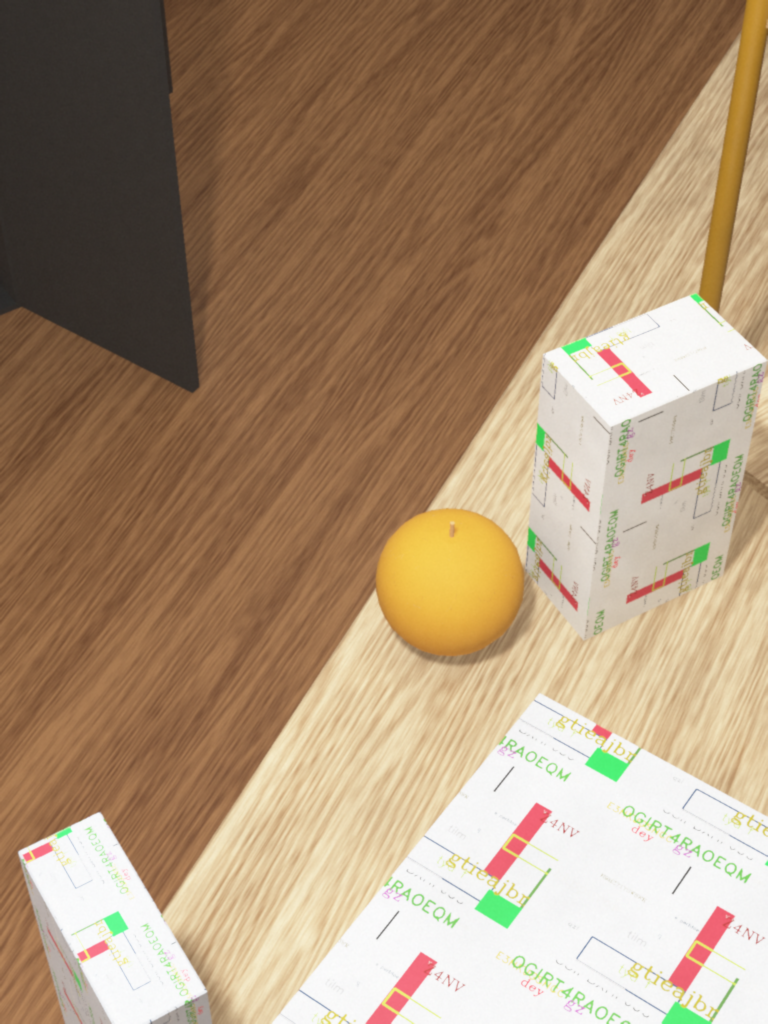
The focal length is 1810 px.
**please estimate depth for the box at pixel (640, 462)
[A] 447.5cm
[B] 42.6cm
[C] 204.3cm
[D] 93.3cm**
[D]

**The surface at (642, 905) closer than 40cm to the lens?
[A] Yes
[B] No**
[B]

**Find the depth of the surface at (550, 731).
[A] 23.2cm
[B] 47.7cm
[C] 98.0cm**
[C]

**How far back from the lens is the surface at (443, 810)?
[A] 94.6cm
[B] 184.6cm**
[A]

